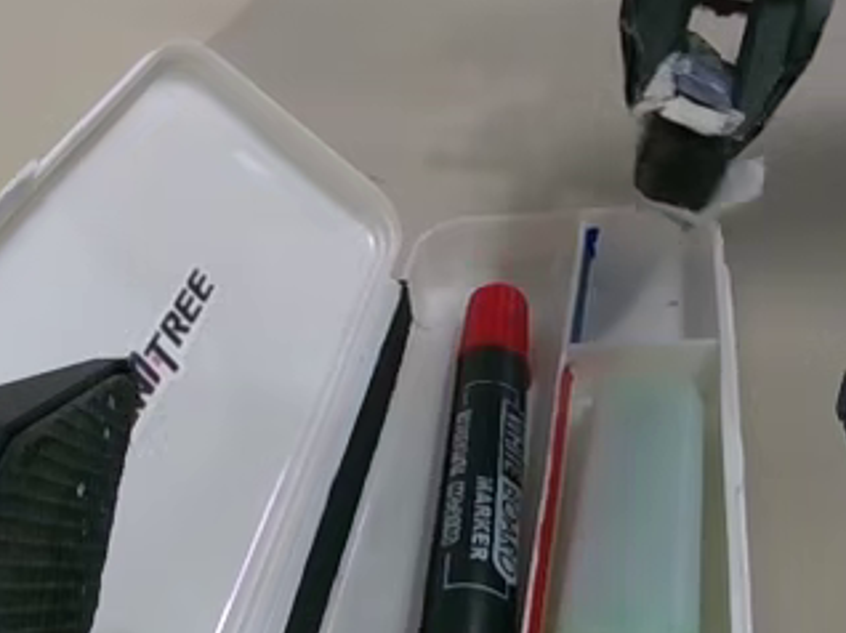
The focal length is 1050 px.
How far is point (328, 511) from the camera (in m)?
0.248
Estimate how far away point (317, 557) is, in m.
0.239
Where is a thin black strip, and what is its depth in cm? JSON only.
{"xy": [307, 610], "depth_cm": 22.9}
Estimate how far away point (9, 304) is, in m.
0.216
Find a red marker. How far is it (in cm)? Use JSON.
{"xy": [472, 597], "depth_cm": 21.2}
